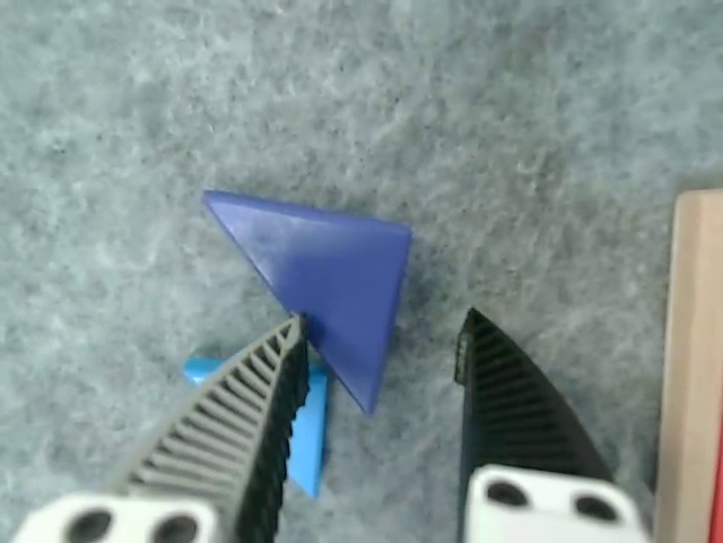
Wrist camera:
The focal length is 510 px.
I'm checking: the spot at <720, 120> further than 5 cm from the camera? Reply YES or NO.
YES
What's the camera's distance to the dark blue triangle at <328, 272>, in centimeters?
10.6 cm
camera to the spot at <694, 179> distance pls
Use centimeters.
11.4 cm
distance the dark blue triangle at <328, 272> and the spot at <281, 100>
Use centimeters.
3.7 cm
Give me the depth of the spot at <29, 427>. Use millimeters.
119 mm
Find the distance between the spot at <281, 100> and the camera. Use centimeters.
10.7 cm
